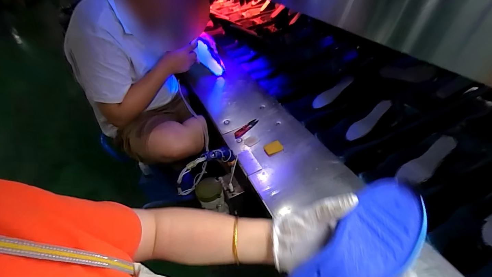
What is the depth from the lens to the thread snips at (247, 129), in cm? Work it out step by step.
Edge pixels: (234, 137), (256, 118)
True span across the line of sight: about 9.4 cm
Span in pixels = sqrt((256 - 234)^2 + (137 - 118)^2) = 29 px
Focal length: about 250 px
Depth = focal length * true span / span in pixels = 250 * 9.4 / 29 = 81.0 cm
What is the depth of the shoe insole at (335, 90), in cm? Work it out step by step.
Edge pixels: (312, 106), (353, 79)
True span across the line of sight: about 18.4 cm
Span in pixels = sqrt((353 - 312)^2 + (106 - 79)^2) = 49 px
Depth = focal length * true span / span in pixels = 250 * 18.4 / 49 = 93.9 cm
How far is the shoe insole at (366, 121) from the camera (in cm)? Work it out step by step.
Edge pixels: (346, 139), (391, 103)
True span across the line of sight: about 18.2 cm
Span in pixels = sqrt((391 - 346)^2 + (139 - 103)^2) = 58 px
Depth = focal length * true span / span in pixels = 250 * 18.2 / 58 = 78.4 cm
